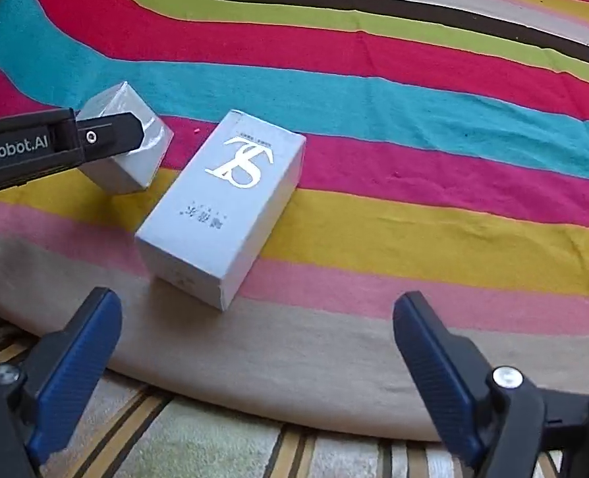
Can you tell how far the surface at x=361, y=397 is from the camera? (Unit: cm)
16.1
does the camera sit more than 41 cm from the surface at x=413, y=195
Yes or no?
no
how far is the surface at x=85, y=112 from the surface at x=584, y=340 in real life
(Unit: cm)
28.5
Need depth of the surface at x=584, y=340 from the camera. (Unit: cm)
16.9
The surface at x=67, y=178 is how far from the camera? (Unit: cm)
21.6
dist the surface at x=67, y=178 to the surface at x=361, y=397? (Unit: cm)
20.2
Under 40 cm from the camera, the surface at x=443, y=284? Yes or no?
yes
